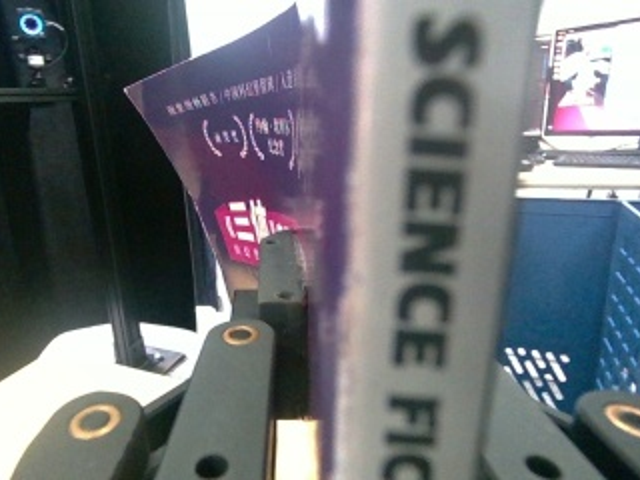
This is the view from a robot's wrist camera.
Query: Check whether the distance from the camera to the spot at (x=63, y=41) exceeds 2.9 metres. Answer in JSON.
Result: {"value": false}
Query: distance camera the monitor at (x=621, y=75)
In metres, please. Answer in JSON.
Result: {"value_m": 1.61}
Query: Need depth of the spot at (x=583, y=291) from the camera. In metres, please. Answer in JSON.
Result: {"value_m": 0.38}
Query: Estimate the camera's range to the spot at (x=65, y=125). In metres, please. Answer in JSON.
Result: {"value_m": 1.42}
